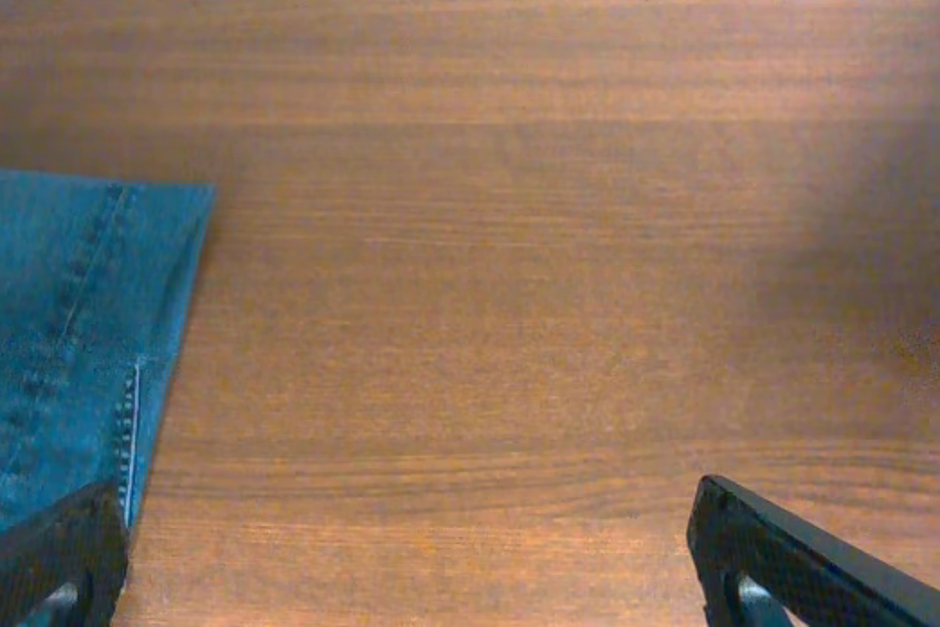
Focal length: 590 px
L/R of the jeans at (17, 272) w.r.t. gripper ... Left
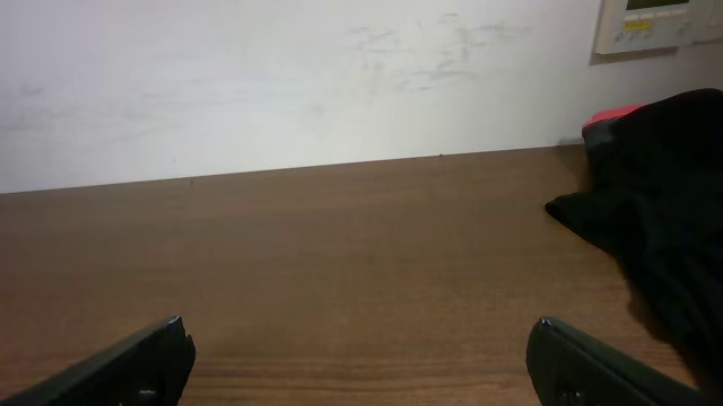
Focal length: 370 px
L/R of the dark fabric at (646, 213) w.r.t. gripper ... Right
